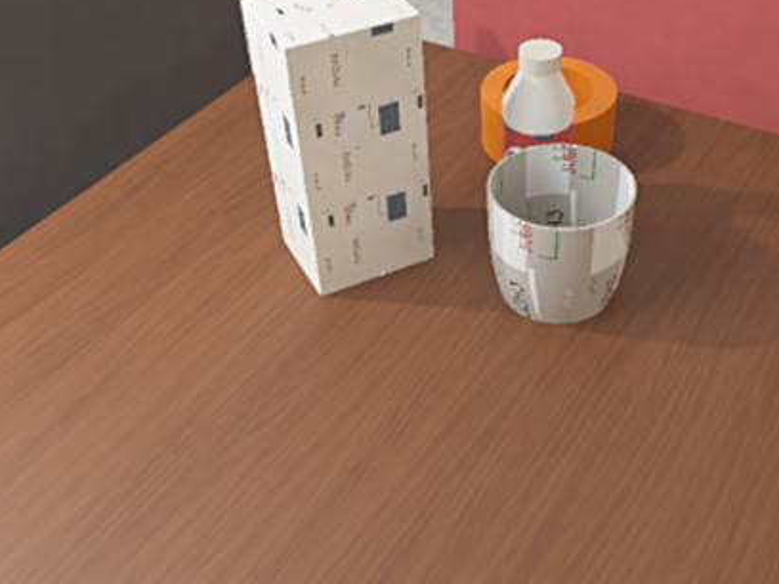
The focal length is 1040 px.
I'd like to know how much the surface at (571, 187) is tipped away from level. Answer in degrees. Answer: 87
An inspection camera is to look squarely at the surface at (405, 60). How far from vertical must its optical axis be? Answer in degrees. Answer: 90
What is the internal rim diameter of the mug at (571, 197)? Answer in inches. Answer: 4
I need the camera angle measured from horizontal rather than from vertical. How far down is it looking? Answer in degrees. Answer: 41
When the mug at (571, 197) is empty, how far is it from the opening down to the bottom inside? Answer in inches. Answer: 3
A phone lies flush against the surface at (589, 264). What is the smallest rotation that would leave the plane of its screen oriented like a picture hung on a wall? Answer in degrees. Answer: 2
